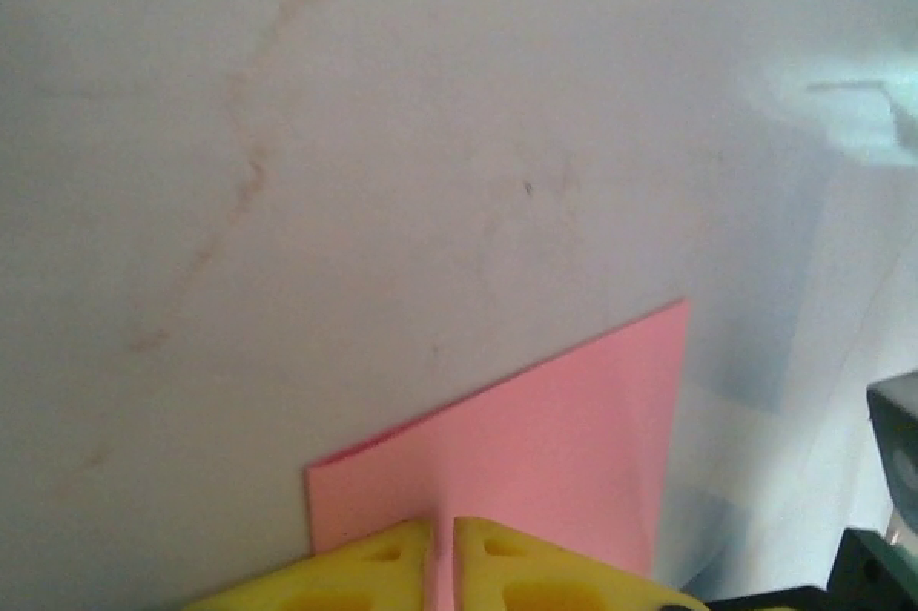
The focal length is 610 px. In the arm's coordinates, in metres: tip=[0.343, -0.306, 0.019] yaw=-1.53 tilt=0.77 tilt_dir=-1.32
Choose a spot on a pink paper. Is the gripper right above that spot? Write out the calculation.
Pink paper: pixel (554, 453)
Going straight down, the gripper lands at: (428, 541)
Offset right in the image ≈ 0.032 m
Offset up in the image ≈ 0.004 m
Image right, in the arm's axes = (cos(yaw), sin(yaw)) = (cos(-1.53), sin(-1.53)) = (0.041, -0.999)
Image up, in the arm's axes = (-sin(yaw), cos(yaw)) = (0.999, 0.041)
Move = offset right × image right + offset up × image up = 0.032 × (0.041, -0.999) + 0.004 × (0.999, 0.041) = (0.005, -0.032) m
Goal = tip + move = (0.343, -0.306) + (0.005, -0.032) = (0.348, -0.338) m
Length of the move = √(0.005² + (-0.032)²) = 0.032 m
Lined up (within 0.02 m)? 0.032 ≥ 0.02, so no
